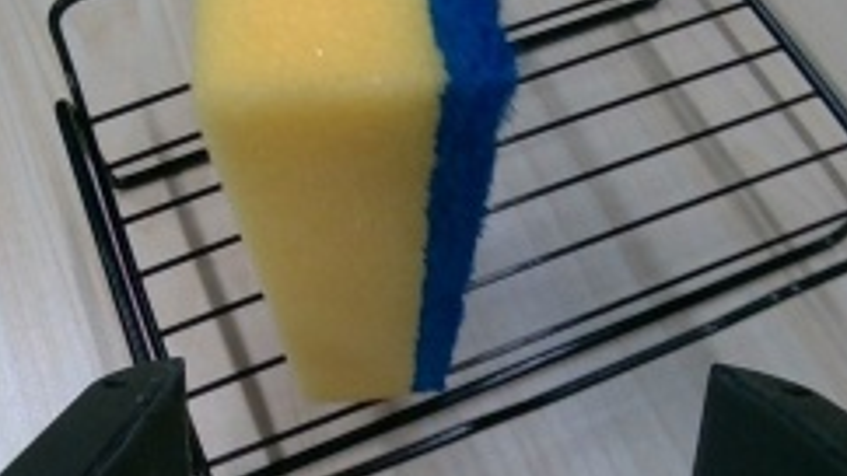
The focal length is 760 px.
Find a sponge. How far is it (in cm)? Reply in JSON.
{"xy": [355, 68], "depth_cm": 7.7}
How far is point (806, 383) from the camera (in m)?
0.213
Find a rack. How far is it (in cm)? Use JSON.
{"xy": [670, 61], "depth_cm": 25.6}
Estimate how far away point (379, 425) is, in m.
0.210
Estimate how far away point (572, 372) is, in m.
0.216
